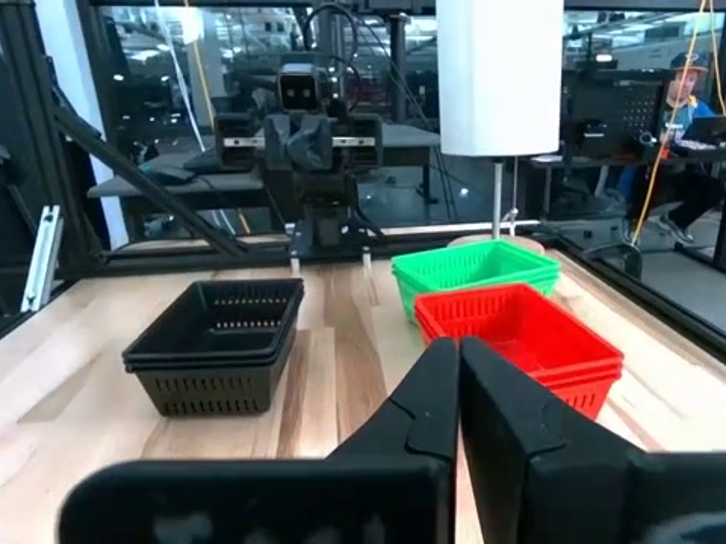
### how far is it the surface at (652, 120) to the surface at (403, 442)
I need it in mm. No need to be exact. Write numbers in words.
two thousand seven hundred four millimetres

### Now determine: the surface at (403, 442) or the surface at (247, 218), which is farther from the camera?
the surface at (247, 218)

### What's the depth of the surface at (652, 120) in this frame? I need it in mm. No need to be exact. Write numbers in words.
two thousand two hundred forty-one millimetres

### i need the depth for the surface at (552, 40)
I need it in mm. No need to be exact. Write numbers in words.
five hundred fifty-four millimetres

### The surface at (273, 381) and the surface at (465, 105): how much farther off is the second one? I need it in mm. No need to be exact. Write numbers in words.
one hundred ninety-five millimetres

### What's the depth of the surface at (129, 38) in this frame? I need it in mm. No need to be exact. Write numbers in words.
three thousand one hundred fifty-one millimetres

### Calculate the distance from the surface at (465, 105) to the surface at (247, 218). I need it in mm. No need to be exact. Write numbers in words.
six hundred eighty-five millimetres

